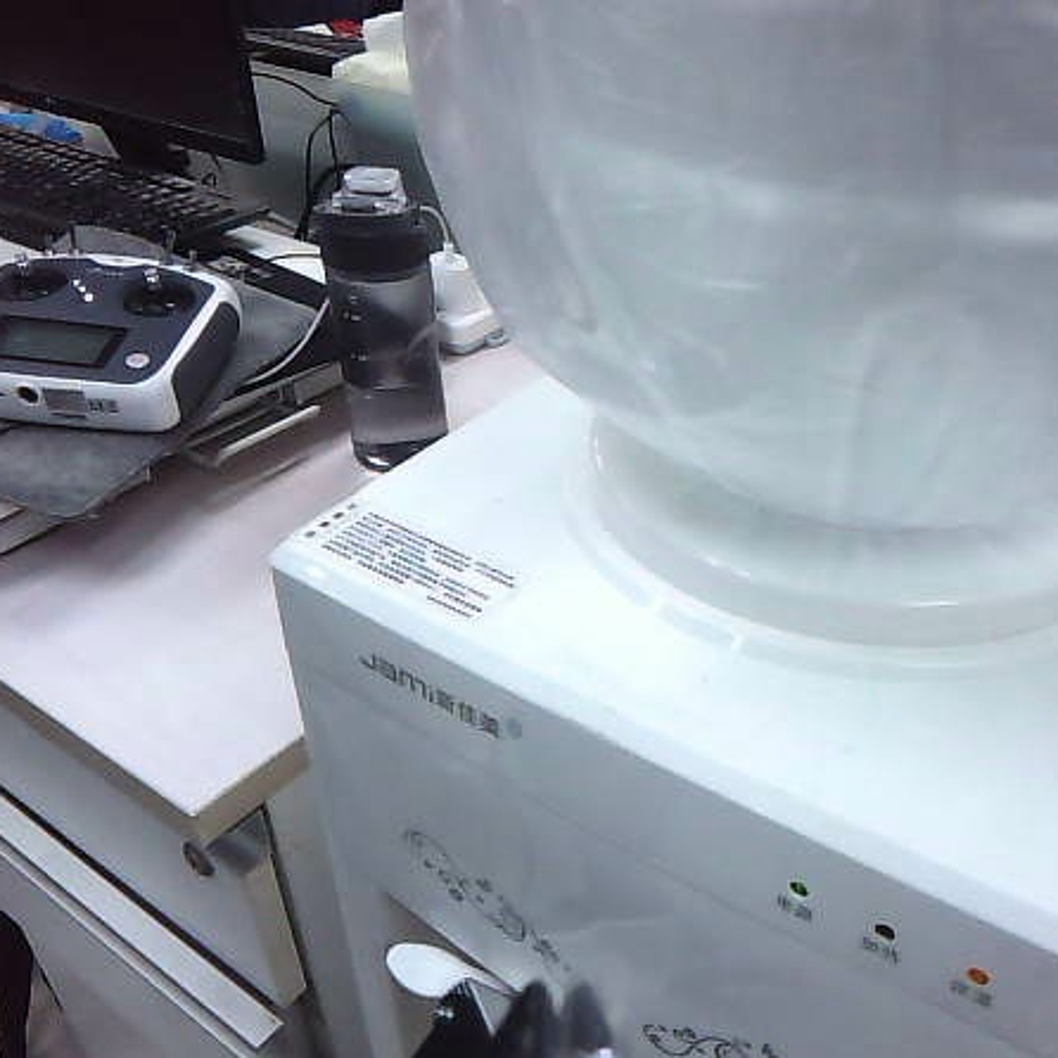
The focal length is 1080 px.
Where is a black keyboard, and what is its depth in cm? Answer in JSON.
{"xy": [46, 174], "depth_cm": 104.2}
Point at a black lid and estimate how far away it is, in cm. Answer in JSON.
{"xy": [373, 240], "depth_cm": 69.6}
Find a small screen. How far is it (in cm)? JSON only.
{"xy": [74, 340], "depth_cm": 69.6}
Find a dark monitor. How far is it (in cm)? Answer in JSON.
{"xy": [81, 58], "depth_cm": 95.0}
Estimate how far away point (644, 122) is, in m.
0.231
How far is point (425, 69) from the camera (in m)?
0.308
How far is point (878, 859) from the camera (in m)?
0.269
